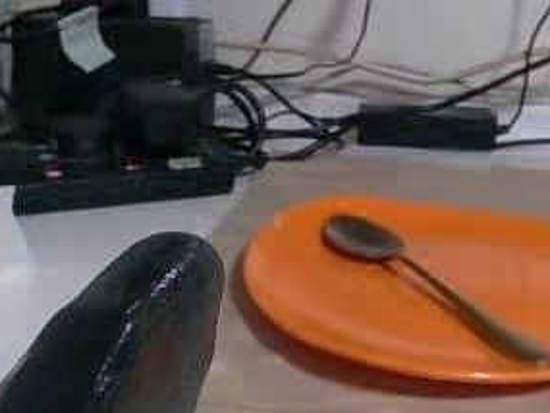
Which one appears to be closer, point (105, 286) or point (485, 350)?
point (105, 286)

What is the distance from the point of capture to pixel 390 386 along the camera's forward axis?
0.301 m

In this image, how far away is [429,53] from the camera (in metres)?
0.776

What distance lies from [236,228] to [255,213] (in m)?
0.038

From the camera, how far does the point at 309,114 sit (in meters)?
0.792

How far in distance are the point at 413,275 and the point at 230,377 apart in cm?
13.5

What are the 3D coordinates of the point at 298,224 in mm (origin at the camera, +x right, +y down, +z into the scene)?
(15, 12, 476)

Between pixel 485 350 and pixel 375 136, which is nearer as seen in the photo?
pixel 485 350

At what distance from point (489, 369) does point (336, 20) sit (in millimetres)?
556

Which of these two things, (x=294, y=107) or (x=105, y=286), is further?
(x=294, y=107)

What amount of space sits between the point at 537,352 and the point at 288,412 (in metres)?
0.108

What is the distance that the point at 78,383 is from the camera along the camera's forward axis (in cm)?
7.0

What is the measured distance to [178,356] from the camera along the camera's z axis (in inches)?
3.55

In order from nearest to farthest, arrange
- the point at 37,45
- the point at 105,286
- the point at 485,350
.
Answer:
the point at 105,286 < the point at 485,350 < the point at 37,45

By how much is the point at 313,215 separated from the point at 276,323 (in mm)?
169

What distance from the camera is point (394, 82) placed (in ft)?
2.571

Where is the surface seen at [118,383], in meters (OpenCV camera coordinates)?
(-0.014, 0.016, 0.071)

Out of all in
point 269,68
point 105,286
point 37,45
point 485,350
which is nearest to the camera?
point 105,286

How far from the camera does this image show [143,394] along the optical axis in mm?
77

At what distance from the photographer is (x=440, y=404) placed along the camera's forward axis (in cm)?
29.0

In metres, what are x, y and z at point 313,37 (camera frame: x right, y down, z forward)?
(0.041, -0.172, 0.799)

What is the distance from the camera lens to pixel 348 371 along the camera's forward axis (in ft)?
1.025

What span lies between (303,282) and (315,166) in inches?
10.98
